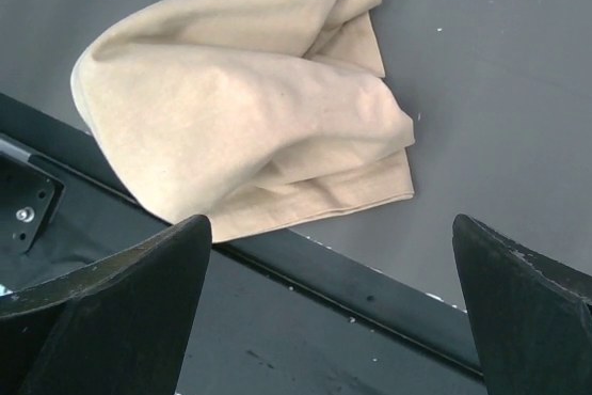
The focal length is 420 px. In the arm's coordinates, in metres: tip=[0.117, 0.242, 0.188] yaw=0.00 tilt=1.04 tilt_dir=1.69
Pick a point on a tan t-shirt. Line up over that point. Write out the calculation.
Tan t-shirt: at (246, 111)
Spot straight below the gripper: (378, 229)
Error right in the image ≈ -0.072 m
Error up in the image ≈ 0.070 m
Image right, in the arm's axes = (cos(yaw), sin(yaw)) = (cos(0.00), sin(0.00)) = (1.000, 0.000)
Image up, in the arm's axes = (-sin(yaw), cos(yaw)) = (0.000, 1.000)
Move = error right * image right + error up * image up = -0.072 * (1.000, 0.000) + 0.070 * (0.000, 1.000) = (-0.072, 0.070) m
Goal = tip + move = (0.117, 0.242) + (-0.072, 0.070) = (0.045, 0.312) m
Distance to move = sqrt((-0.072)^2 + 0.070^2) = 0.100 m
Lined up before moving (within 0.02 m)? 0.100 >= 0.02, so no
